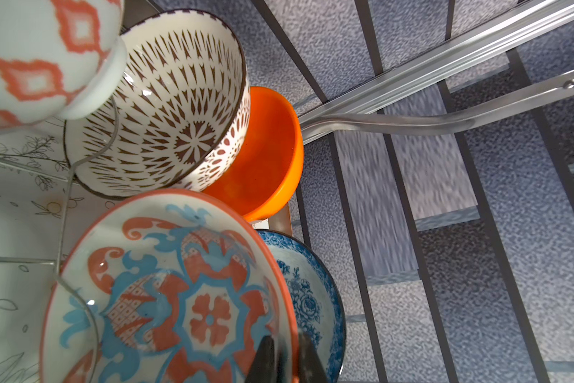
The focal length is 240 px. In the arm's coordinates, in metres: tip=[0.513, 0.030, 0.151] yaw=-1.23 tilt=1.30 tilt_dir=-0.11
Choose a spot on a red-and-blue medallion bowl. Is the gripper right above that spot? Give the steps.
Red-and-blue medallion bowl: pixel (166, 310)
Spot straight below the gripper: (175, 354)
Offset right in the picture ~ -0.010 m
Offset up in the picture ~ 0.019 m
Picture right, in the arm's axes = (cos(yaw), sin(yaw)) = (cos(-1.23), sin(-1.23)) = (0.334, -0.942)
Picture up, in the arm's axes = (-sin(yaw), cos(yaw)) = (0.942, 0.334)
Move = offset right * picture right + offset up * picture up = -0.010 * (0.334, -0.942) + 0.019 * (0.942, 0.334) = (0.015, 0.016) m
Goal = tip + move = (0.513, 0.030) + (0.015, 0.016) = (0.528, 0.046) m
Length of the move = sqrt(0.015**2 + 0.016**2) = 0.022 m
Lined up (within 0.02 m)? 0.022 >= 0.02, so no
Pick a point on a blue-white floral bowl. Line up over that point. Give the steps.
Blue-white floral bowl: pixel (311, 299)
Spot straight below the gripper: (175, 354)
Offset right in the picture ~ 0.079 m
Offset up in the picture ~ 0.039 m
Picture right, in the arm's axes = (cos(yaw), sin(yaw)) = (cos(-1.23), sin(-1.23)) = (0.334, -0.942)
Picture up, in the arm's axes = (-sin(yaw), cos(yaw)) = (0.942, 0.334)
Move = offset right * picture right + offset up * picture up = 0.079 * (0.334, -0.942) + 0.039 * (0.942, 0.334) = (0.063, -0.061) m
Goal = tip + move = (0.513, 0.030) + (0.063, -0.061) = (0.576, -0.031) m
Length of the move = sqrt(0.063**2 + (-0.061)**2) = 0.088 m
Already lined up (within 0.02 m)? 0.088 >= 0.02, so no
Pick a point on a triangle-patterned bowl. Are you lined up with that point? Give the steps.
Triangle-patterned bowl: pixel (175, 107)
Spot straight below the gripper: (175, 354)
Offset right in the picture ~ -0.042 m
Offset up in the picture ~ 0.147 m
Picture right, in the arm's axes = (cos(yaw), sin(yaw)) = (cos(-1.23), sin(-1.23)) = (0.334, -0.942)
Picture up, in the arm's axes = (-sin(yaw), cos(yaw)) = (0.942, 0.334)
Move = offset right * picture right + offset up * picture up = -0.042 * (0.334, -0.942) + 0.147 * (0.942, 0.334) = (0.124, 0.089) m
Goal = tip + move = (0.513, 0.030) + (0.124, 0.089) = (0.637, 0.119) m
Length of the move = sqrt(0.124**2 + 0.089**2) = 0.153 m
Lined up (within 0.02 m)? 0.153 >= 0.02, so no
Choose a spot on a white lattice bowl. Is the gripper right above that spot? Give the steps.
White lattice bowl: pixel (11, 59)
Spot straight below the gripper: (175, 354)
Offset right in the picture ~ -0.102 m
Offset up in the picture ~ 0.056 m
Picture right, in the arm's axes = (cos(yaw), sin(yaw)) = (cos(-1.23), sin(-1.23)) = (0.334, -0.942)
Picture up, in the arm's axes = (-sin(yaw), cos(yaw)) = (0.942, 0.334)
Move = offset right * picture right + offset up * picture up = -0.102 * (0.334, -0.942) + 0.056 * (0.942, 0.334) = (0.019, 0.115) m
Goal = tip + move = (0.513, 0.030) + (0.019, 0.115) = (0.532, 0.145) m
Length of the move = sqrt(0.019**2 + 0.115**2) = 0.117 m
Lined up (within 0.02 m)? 0.117 >= 0.02, so no
